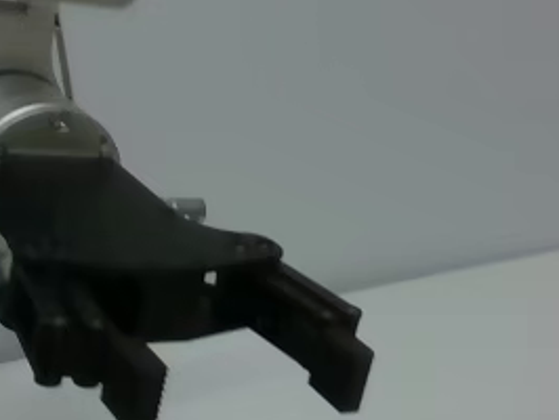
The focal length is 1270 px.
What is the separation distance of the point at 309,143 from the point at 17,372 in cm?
24.4

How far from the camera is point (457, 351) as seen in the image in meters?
0.737

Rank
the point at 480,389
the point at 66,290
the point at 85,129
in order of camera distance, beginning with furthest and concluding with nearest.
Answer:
the point at 480,389 → the point at 85,129 → the point at 66,290

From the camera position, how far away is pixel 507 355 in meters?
0.719

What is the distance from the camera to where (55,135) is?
0.442 meters

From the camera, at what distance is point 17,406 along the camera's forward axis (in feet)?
2.407

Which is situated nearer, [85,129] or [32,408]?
[85,129]

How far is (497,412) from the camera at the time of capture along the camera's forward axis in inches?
25.26

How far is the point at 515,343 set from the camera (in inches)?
29.04

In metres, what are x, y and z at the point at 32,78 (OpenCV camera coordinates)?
(-0.091, -0.049, 0.469)

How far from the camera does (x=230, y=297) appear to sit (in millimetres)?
395

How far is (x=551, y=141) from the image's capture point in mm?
911

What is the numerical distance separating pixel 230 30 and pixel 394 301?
21.0cm

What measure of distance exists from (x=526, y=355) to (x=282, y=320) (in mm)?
351

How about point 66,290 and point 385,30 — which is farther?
point 385,30

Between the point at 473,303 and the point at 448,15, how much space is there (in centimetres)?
19.9

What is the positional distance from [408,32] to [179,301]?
516mm

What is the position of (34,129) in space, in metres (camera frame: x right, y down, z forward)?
(-0.085, -0.028, 0.440)

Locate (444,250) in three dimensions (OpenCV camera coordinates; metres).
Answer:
(0.117, 0.029, 0.902)

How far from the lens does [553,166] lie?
0.916 meters

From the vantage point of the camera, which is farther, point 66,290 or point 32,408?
point 32,408

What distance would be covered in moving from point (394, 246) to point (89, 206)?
503 millimetres

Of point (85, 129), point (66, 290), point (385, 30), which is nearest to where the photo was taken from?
point (66, 290)
